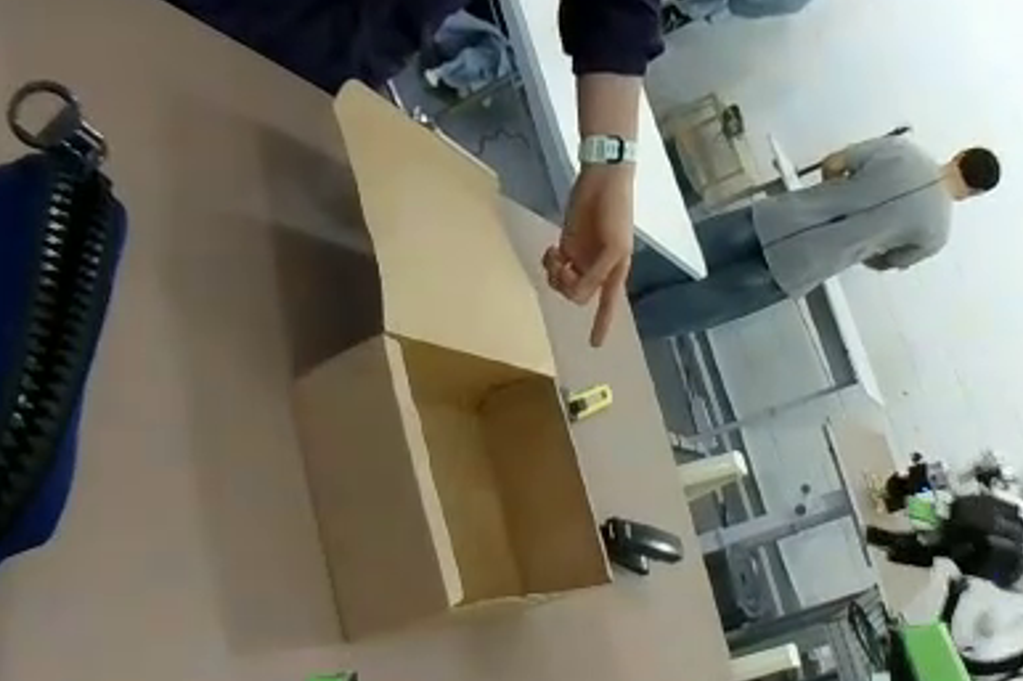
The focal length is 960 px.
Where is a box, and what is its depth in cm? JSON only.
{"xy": [404, 533], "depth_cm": 58.1}
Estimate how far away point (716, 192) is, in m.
3.88
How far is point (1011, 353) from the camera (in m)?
3.81
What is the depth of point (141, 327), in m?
0.52
